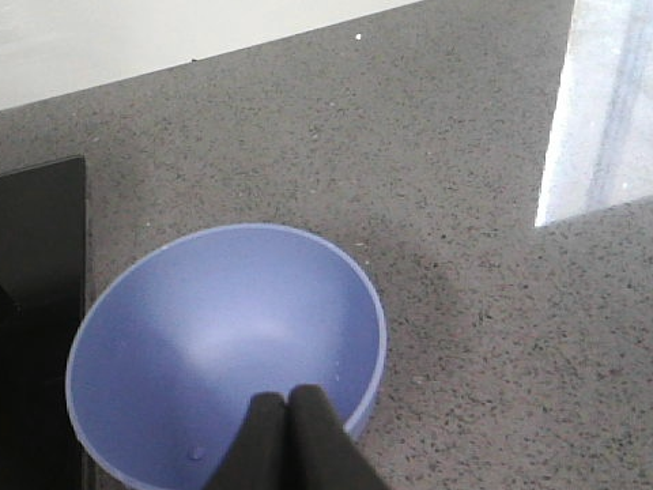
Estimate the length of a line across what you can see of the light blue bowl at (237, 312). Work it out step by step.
True span ≈ 14.8 cm
Opposite edges: (70, 416), (375, 295)
Span in pixels = √((375 - 70)² + (416 - 295)²) = 328 px
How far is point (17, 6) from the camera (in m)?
0.545
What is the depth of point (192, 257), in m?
0.364
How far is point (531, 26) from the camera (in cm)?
57.2
